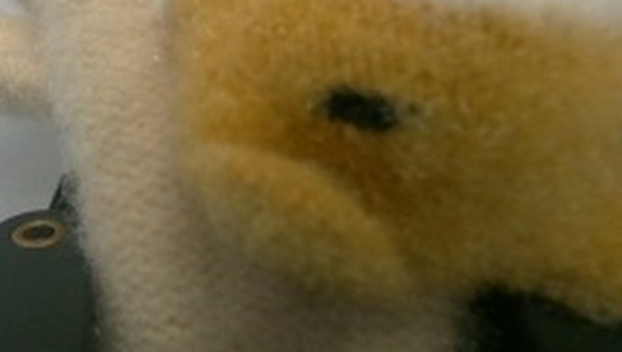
> For the log: distance between the plush glove near (274, 242) and pixel (486, 210)?
Somewhere around 2.1 cm.
> So how far away from us is pixel (248, 269) in this picture?
Maybe 7.0 cm.
> How far off is the plush glove near (274, 242) from whoever took this picture?
Approximately 6.6 cm.
> How far is pixel (135, 210) from me, looking through this camera?
I'd say 7.2 cm.
